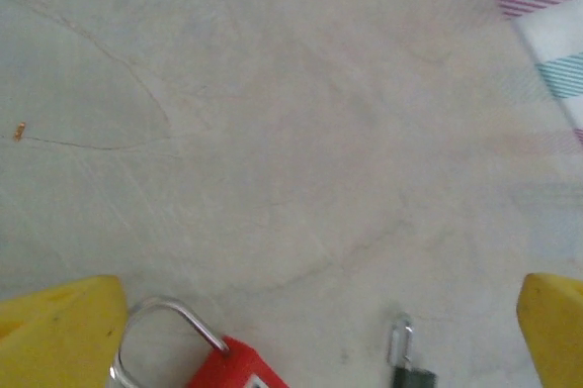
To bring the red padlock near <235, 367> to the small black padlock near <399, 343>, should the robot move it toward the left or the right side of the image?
right

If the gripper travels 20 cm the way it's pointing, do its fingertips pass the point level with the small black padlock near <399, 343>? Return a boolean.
true

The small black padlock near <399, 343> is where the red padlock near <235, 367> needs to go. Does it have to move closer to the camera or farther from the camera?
farther

